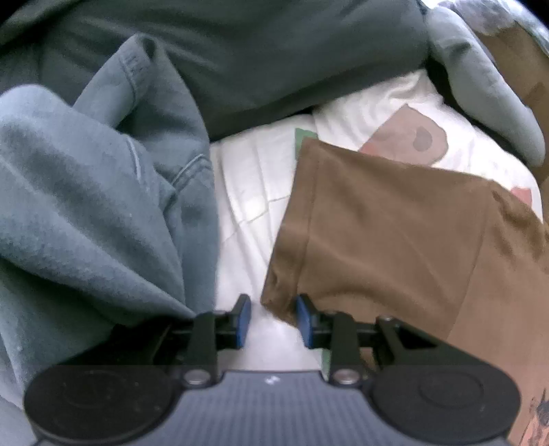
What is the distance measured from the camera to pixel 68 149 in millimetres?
63

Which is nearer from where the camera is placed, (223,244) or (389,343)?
(389,343)

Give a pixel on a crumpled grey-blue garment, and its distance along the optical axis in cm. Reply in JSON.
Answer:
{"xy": [96, 213], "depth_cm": 7.1}

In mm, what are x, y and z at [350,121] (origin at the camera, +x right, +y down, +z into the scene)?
(85, -130, 247)

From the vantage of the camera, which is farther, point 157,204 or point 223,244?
point 223,244

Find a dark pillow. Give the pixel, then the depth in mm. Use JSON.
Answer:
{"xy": [260, 58], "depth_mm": 192}

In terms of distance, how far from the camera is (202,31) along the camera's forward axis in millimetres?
157

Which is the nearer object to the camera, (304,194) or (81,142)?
(81,142)

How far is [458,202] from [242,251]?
0.603ft

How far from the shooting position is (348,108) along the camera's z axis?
0.810ft

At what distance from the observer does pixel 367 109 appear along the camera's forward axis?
239mm

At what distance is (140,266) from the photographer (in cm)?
8.9

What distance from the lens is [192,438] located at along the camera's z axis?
0.037 meters

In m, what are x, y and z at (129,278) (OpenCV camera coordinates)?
(-0.048, 0.013, 0.074)

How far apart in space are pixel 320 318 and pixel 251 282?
66 millimetres

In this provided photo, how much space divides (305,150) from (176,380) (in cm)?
19.9

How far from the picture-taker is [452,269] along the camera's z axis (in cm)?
14.8

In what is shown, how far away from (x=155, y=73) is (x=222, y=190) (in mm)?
111

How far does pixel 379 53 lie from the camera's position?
0.669ft
